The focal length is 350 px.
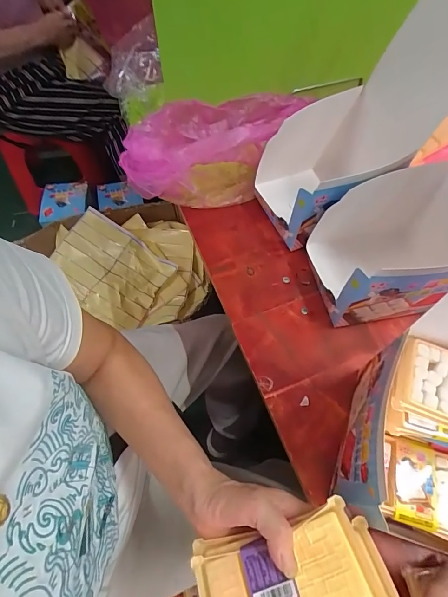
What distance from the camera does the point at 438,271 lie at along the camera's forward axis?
0.38 metres

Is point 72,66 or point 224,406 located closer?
point 224,406

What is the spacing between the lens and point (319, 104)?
0.51 meters

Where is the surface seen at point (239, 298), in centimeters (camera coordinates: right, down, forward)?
(2.3, 0.0, 53.2)

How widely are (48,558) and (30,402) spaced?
0.11m

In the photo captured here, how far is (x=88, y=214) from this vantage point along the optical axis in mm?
1097

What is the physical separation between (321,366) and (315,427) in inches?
3.20

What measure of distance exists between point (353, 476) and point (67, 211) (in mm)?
1144

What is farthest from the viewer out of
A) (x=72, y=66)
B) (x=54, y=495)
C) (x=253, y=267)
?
(x=72, y=66)

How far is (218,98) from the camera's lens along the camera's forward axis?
58.0 centimetres

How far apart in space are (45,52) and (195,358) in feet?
3.40

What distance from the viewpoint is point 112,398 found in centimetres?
38.4

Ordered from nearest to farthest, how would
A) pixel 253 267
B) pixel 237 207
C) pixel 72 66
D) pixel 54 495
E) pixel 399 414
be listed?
1. pixel 54 495
2. pixel 399 414
3. pixel 253 267
4. pixel 237 207
5. pixel 72 66

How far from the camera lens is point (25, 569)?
229 millimetres

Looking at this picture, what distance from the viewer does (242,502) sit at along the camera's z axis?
0.971 feet

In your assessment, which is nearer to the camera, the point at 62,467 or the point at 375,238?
the point at 62,467

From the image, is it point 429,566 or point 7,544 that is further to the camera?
point 429,566

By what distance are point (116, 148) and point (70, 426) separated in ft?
3.73

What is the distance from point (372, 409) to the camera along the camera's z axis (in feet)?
1.15

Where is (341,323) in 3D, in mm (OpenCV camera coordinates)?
(164, 35, 494)

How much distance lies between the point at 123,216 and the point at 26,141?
0.49 meters

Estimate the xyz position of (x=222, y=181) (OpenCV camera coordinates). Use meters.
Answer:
(-0.002, -0.204, 0.617)

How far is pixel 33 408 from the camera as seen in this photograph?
0.24 m
